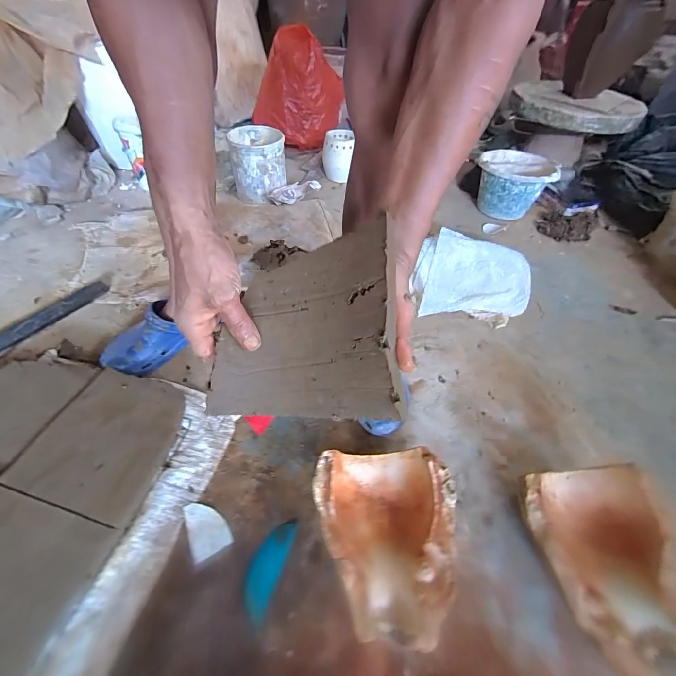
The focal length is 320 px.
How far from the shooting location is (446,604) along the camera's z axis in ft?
1.308

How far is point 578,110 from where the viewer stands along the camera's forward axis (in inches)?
43.46

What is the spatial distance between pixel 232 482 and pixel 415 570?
305 mm

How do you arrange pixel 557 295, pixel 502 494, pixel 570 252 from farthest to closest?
pixel 570 252 > pixel 557 295 > pixel 502 494

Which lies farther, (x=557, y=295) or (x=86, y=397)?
(x=557, y=295)

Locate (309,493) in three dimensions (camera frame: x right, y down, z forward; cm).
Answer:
(-4.7, 25.1, 51.5)

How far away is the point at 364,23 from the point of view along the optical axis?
13.05 inches

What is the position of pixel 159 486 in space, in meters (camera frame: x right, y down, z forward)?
(-0.285, 0.238, 0.510)

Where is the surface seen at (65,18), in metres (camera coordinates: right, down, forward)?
(-1.162, -1.363, 1.364)

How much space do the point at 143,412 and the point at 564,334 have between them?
0.940 meters

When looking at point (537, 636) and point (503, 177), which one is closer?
point (537, 636)

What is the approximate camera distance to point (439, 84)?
272mm

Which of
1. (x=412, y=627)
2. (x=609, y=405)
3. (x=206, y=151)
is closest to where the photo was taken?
(x=206, y=151)

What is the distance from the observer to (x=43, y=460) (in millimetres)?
468

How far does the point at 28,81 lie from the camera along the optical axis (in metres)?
0.894

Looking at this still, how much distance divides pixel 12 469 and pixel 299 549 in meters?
0.425

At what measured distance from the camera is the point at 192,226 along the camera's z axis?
0.293m

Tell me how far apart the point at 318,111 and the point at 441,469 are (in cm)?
133.3

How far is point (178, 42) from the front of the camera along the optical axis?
26.6 cm

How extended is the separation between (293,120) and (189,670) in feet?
4.880

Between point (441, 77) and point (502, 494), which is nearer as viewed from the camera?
point (441, 77)

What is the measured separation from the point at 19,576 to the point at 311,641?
36.2 cm

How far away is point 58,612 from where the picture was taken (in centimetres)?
38.3
